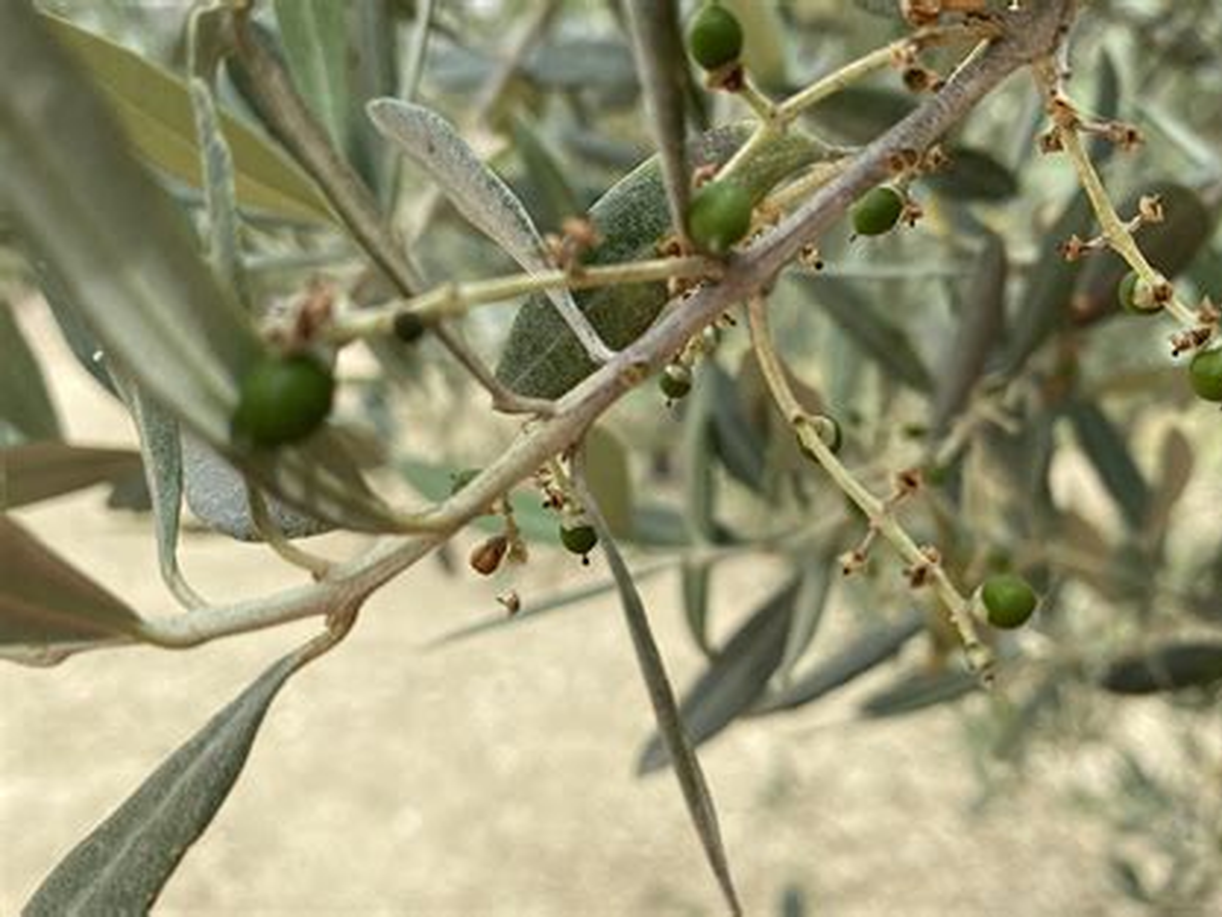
> Measure the width of the olive tree leaf at x=625, y=241 from the image. Answer in cm. Digits only.
1.0
> Looking at this photo, is the olive tree leaf at x=625, y=241 or the green olive at x=282, y=399 farther from where the picture was taken?
olive tree leaf
> What's the end-to-end length of the thin stem at x=865, y=496 in cm? Digits only.
4.0
